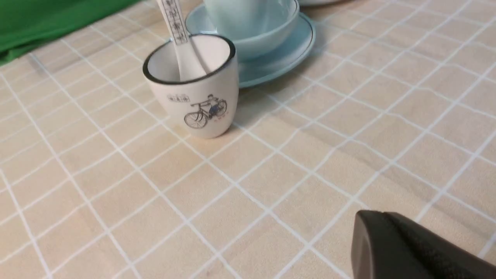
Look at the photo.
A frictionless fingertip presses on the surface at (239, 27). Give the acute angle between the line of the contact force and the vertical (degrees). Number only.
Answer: 89
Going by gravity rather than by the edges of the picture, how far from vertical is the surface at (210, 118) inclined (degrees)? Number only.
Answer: 14
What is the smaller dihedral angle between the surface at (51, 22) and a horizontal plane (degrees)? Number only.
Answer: 74
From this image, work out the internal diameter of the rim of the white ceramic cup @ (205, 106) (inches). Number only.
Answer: 2.7
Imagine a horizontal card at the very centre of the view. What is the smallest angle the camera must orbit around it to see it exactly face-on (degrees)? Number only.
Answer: 47
